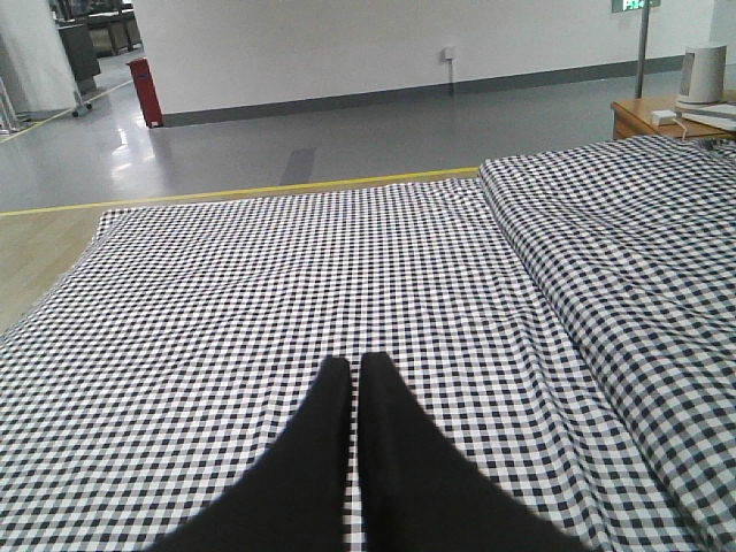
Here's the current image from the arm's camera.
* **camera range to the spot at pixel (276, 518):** 6.4 cm
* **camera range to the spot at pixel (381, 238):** 123.5 cm
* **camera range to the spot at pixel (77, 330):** 105.3 cm
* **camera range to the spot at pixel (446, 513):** 6.5 cm
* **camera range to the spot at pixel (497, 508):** 6.7 cm
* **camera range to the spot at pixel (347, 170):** 321.1 cm
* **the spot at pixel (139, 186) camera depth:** 343.7 cm
